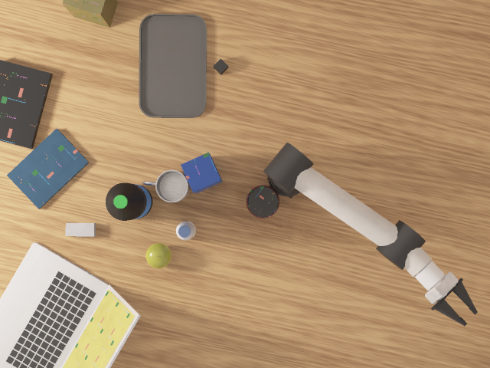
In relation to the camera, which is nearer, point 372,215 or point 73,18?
point 372,215

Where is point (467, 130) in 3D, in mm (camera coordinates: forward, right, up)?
(2445, 570, 136)

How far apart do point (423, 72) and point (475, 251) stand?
1.566ft

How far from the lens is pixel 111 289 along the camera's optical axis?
239.9 cm

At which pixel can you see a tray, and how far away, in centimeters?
(172, 66), 244.0 centimeters

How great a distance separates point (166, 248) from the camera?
2392mm

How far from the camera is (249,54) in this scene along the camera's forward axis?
2.445 m

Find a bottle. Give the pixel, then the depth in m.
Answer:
[185,230], 2.320 m

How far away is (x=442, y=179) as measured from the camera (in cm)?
244.2

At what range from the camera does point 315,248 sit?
243.7 cm

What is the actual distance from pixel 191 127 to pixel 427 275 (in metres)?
0.718

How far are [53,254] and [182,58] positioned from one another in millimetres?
595

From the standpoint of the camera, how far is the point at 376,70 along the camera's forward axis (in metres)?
2.446

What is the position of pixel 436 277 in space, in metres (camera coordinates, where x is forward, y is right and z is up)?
(2.122, 0.425, -0.207)

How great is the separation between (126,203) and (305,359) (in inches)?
25.79

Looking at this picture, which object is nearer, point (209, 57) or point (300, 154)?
point (300, 154)

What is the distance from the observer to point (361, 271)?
243.6 cm

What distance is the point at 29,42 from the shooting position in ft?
8.012
